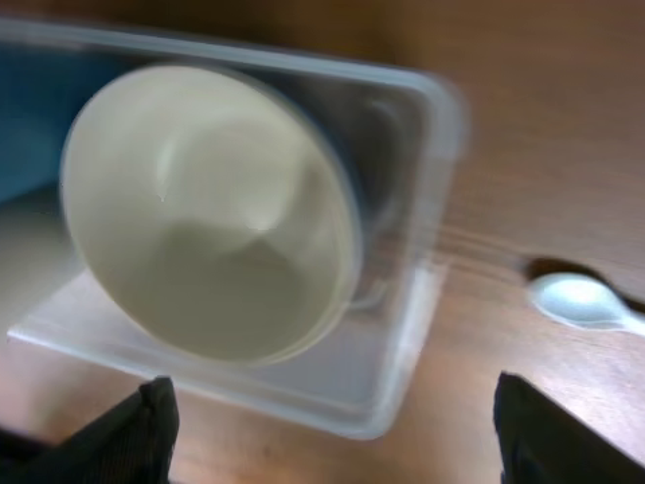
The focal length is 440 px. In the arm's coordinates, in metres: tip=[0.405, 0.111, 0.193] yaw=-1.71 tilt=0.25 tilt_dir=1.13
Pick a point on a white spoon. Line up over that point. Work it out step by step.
White spoon: at (573, 296)
Where the gripper would land: (403, 188)
Offset right in the picture: about 0.111 m
Offset up in the picture: about -0.062 m
Picture right, in the arm's axes = (cos(yaw), sin(yaw)) = (cos(-1.71), sin(-1.71)) = (-0.139, -0.990)
Picture up, in the arm's axes = (-sin(yaw), cos(yaw)) = (0.990, -0.139)
Move = offset right * picture right + offset up * picture up = 0.111 * (-0.139, -0.990) + (-0.062) * (0.990, -0.139) = (-0.077, -0.101) m
Goal = tip + move = (0.405, 0.111) + (-0.077, -0.101) = (0.328, 0.010) m
Length of the move = sqrt((-0.077)^2 + (-0.101)^2) = 0.127 m
Lined up before moving (within 0.02 m)? 0.127 >= 0.02, so no
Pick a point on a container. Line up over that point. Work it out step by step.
Container: at (387, 112)
Where the gripper would land: (403, 188)
Offset right in the picture: about -0.013 m
Offset up in the picture: about 0.047 m
Picture right, in the arm's axes = (cos(yaw), sin(yaw)) = (cos(-1.71), sin(-1.71)) = (-0.139, -0.990)
Picture up, in the arm's axes = (-sin(yaw), cos(yaw)) = (0.990, -0.139)
Move = offset right * picture right + offset up * picture up = -0.013 * (-0.139, -0.990) + 0.047 * (0.990, -0.139) = (0.048, 0.006) m
Goal = tip + move = (0.405, 0.111) + (0.048, 0.006) = (0.453, 0.117) m
Length of the move = sqrt(0.048^2 + 0.006^2) = 0.048 m
Lined up before moving (within 0.02 m)? 0.048 >= 0.02, so no
